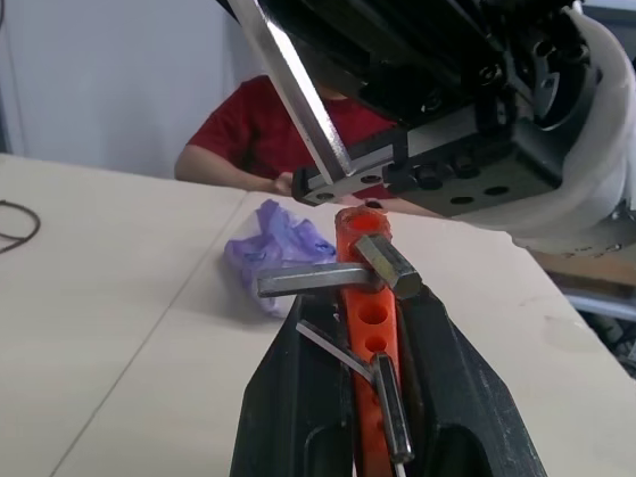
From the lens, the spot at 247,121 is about 98.5 cm away.
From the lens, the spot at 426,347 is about 6.9 cm away.
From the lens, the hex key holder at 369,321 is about 7.4 cm away.
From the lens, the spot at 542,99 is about 10.8 cm away.
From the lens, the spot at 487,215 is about 13.0 cm away.
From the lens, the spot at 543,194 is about 11.6 cm away.
